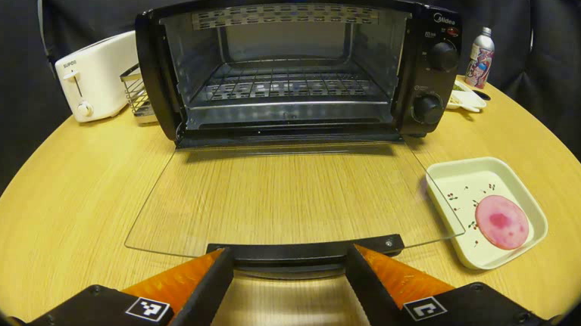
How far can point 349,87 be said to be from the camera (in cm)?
29.3

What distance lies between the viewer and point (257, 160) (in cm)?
26.1

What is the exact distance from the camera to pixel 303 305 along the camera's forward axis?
0.474ft

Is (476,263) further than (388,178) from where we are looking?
No

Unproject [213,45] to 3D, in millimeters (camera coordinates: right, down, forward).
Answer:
(-117, -198, 309)

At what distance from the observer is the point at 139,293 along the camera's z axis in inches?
3.17

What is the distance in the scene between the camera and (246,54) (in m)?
0.382

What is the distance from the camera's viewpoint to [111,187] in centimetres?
22.6

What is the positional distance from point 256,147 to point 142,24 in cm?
19.5

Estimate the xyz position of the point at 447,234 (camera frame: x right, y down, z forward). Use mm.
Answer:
(139, 75, 175)

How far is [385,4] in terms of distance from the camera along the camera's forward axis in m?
0.154

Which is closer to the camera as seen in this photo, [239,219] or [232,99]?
[239,219]

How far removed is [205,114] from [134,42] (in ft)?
1.077

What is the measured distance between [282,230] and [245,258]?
0.046m

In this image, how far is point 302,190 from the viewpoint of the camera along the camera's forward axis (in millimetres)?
227

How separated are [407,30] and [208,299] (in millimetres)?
276

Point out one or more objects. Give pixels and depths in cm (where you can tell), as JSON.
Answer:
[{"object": "electric oven", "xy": [295, 67], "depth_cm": 37.1}, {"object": "white tray", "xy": [462, 176], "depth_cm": 22.7}, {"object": "wooden table", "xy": [67, 192]}, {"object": "door handle", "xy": [307, 249], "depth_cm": 16.3}]

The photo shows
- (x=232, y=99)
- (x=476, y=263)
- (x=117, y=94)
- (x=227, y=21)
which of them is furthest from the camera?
(x=117, y=94)
